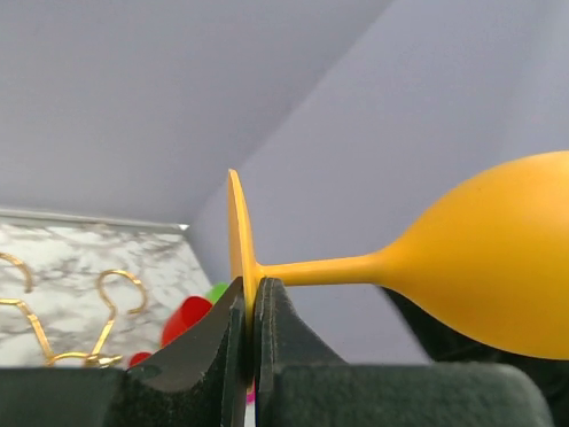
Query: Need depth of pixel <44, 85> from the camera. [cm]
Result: ~64.5 centimeters
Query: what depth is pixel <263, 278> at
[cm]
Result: ~14.3 centimeters
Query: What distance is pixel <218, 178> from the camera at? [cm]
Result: ~106.2 centimeters
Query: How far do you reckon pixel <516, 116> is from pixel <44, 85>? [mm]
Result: ~734 millimeters
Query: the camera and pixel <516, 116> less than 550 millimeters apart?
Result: nope
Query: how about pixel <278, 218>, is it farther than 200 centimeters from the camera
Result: nope
